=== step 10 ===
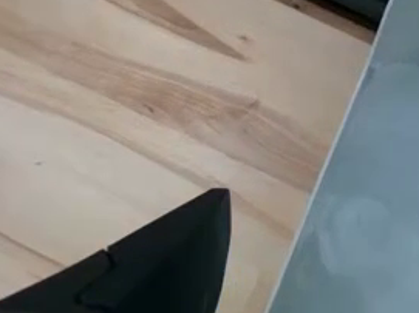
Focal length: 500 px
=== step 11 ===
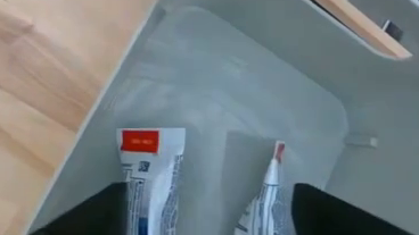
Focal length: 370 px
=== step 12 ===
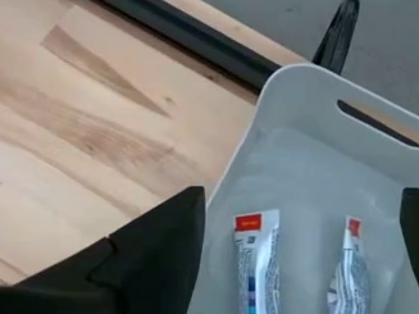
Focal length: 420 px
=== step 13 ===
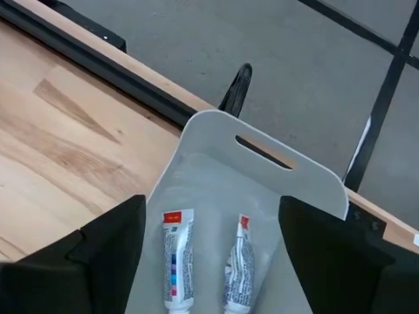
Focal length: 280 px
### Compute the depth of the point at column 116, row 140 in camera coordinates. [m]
0.28 metres from the camera.

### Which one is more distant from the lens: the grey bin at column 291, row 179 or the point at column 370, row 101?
The point at column 370, row 101, it's more distant.

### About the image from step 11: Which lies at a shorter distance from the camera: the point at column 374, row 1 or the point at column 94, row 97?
That's the point at column 374, row 1.

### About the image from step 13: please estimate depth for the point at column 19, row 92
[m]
About 0.27 metres from the camera.

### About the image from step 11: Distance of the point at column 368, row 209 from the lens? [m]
About 0.18 metres.

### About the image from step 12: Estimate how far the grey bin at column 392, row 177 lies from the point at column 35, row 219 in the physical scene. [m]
Best guess: 0.23 metres.

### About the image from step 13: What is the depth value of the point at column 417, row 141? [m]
The camera is 1.50 metres from the point at column 417, row 141.

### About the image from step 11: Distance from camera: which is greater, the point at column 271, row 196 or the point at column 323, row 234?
My answer is the point at column 271, row 196.

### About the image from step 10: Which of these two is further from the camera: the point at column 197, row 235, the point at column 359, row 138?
I'd go with the point at column 359, row 138.

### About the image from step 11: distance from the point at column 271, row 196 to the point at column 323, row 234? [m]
0.08 metres or so.

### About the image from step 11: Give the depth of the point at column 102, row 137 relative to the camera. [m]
Maybe 0.17 metres.

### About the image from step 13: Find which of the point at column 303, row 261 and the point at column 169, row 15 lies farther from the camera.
It's the point at column 169, row 15.

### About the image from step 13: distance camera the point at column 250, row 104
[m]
Approximately 1.35 metres.

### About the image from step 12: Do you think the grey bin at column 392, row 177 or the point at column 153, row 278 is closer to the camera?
It's the point at column 153, row 278.

